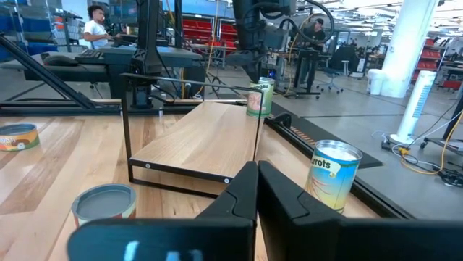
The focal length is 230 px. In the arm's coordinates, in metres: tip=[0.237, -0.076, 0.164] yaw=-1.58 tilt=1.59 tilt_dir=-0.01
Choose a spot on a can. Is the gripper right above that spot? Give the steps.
Can: pixel (336, 158)
Spot straight below the gripper: below the image
Offset right in the image ≈ 0.141 m
Offset up in the image ≈ 0.201 m
Image right, in the arm's axes = (cos(yaw), sin(yaw)) = (cos(-1.58), sin(-1.58)) = (-0.009, -1.000)
Image up, in the arm's axes = (-sin(yaw), cos(yaw)) = (1.000, -0.009)
Move = offset right × image right + offset up × image up = 0.141 × (-0.009, -1.000) + 0.201 × (1.000, -0.009) = (0.200, -0.143) m
New position = tip + move = (0.237, -0.076) + (0.200, -0.143) = (0.437, -0.219) m
Distance to move = √(0.200² + (-0.143)²) = 0.246 m
Lined up (within 0.02 m)? 0.246 ≥ 0.02, so no
